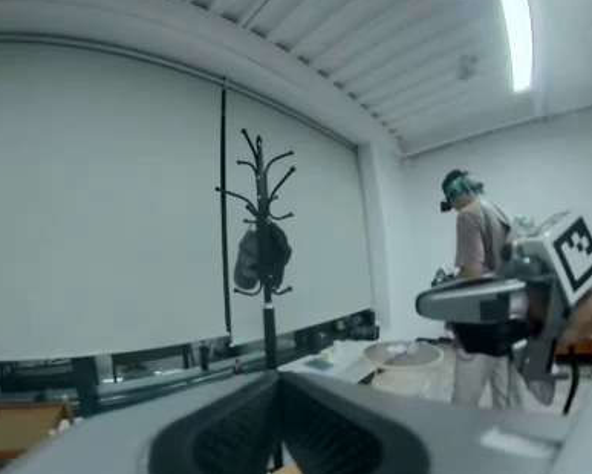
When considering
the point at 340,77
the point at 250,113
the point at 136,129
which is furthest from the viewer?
the point at 340,77

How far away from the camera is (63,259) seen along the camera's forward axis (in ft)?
2.488

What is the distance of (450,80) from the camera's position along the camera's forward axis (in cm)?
191.7

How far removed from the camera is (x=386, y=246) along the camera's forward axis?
2.441 meters

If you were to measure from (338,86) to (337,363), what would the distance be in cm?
257.7

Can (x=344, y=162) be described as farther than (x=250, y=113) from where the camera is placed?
Yes

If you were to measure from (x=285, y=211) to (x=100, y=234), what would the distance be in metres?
1.232

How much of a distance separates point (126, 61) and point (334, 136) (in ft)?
6.578

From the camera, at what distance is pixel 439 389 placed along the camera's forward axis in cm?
163.5

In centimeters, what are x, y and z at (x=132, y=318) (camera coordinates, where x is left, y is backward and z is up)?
(81.2, -93.8, -40.2)

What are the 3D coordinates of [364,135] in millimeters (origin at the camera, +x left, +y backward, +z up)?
(-796, -2533, 1168)

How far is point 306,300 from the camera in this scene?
1767 mm

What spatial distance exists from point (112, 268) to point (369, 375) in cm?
219.1

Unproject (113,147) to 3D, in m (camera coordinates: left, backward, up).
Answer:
(0.957, -0.984, 0.502)

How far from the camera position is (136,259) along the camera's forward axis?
1008mm

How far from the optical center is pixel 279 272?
3.139 feet

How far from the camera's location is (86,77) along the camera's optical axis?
0.878 metres

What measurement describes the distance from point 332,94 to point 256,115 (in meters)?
0.869

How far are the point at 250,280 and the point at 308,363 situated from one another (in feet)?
3.573

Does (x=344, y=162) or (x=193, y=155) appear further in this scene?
(x=344, y=162)

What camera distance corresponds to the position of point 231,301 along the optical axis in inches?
52.63

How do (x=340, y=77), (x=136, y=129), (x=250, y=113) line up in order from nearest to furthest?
(x=136, y=129)
(x=250, y=113)
(x=340, y=77)

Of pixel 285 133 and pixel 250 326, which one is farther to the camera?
pixel 285 133
